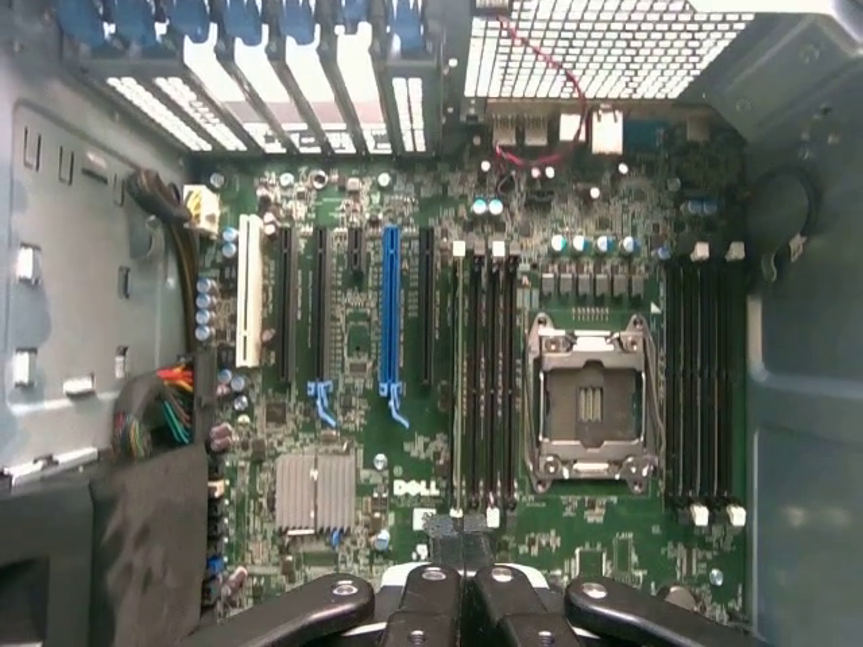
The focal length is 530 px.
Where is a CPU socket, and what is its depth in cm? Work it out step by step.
Location: (589, 406)
Edge pixels: (591, 332), (591, 479)
Size in the image = 479 - 332 = 147 px
Real size ≈ 8.4 cm
Distance = focal length * real size / size in the image = 530 * 8.4 / 147 = 30.3 cm
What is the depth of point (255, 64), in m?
0.214
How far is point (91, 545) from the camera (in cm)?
19.5
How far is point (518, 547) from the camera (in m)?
0.308
